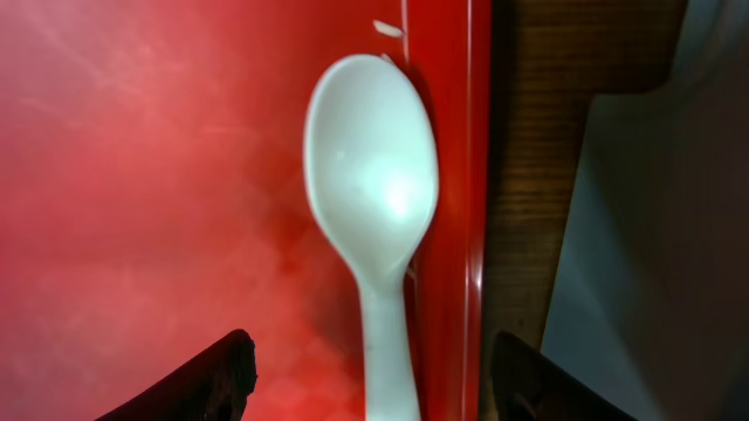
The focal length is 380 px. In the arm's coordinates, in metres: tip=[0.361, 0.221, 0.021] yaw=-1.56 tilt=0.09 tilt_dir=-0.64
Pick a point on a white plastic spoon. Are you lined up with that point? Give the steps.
White plastic spoon: at (375, 199)
Spot straight below the gripper: (367, 317)
Offset right in the image ≈ 0.002 m
Offset up in the image ≈ 0.035 m
Image right, in the arm's axes = (cos(yaw), sin(yaw)) = (cos(-1.56), sin(-1.56)) = (0.011, -1.000)
Image up, in the arm's axes = (-sin(yaw), cos(yaw)) = (1.000, 0.011)
Move = offset right * image right + offset up * image up = 0.002 * (0.011, -1.000) + 0.035 * (1.000, 0.011) = (0.035, -0.002) m
New position = tip + move = (0.361, 0.221) + (0.035, -0.002) = (0.396, 0.219) m
Length of the move = sqrt(0.035^2 + (-0.002)^2) = 0.035 m
Lined up (within 0.02 m)? 0.035 >= 0.02, so no
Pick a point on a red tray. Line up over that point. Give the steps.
Red tray: at (142, 176)
Spot straight below the gripper: (367, 317)
Offset right in the image ≈ -0.060 m
Offset up in the image ≈ 0.039 m
Image right, in the arm's axes = (cos(yaw), sin(yaw)) = (cos(-1.56), sin(-1.56)) = (0.011, -1.000)
Image up, in the arm's axes = (-sin(yaw), cos(yaw)) = (1.000, 0.011)
Move = offset right * image right + offset up * image up = -0.060 * (0.011, -1.000) + 0.039 * (1.000, 0.011) = (0.038, 0.060) m
New position = tip + move = (0.361, 0.221) + (0.038, 0.060) = (0.399, 0.281) m
Length of the move = sqrt(0.038^2 + 0.060^2) = 0.071 m
Lined up to begin with (within 0.02 m)? 0.071 >= 0.02, so no
